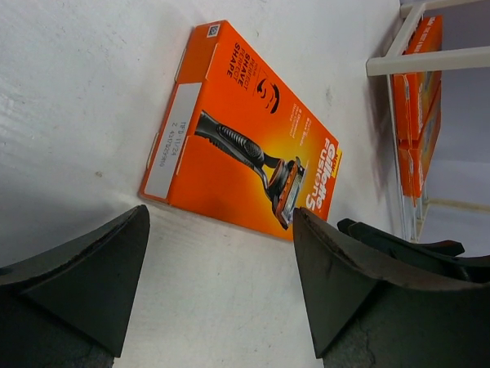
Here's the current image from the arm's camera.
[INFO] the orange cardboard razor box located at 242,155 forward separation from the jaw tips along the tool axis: 4.6 cm
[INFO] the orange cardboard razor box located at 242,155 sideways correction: right by 1.0 cm
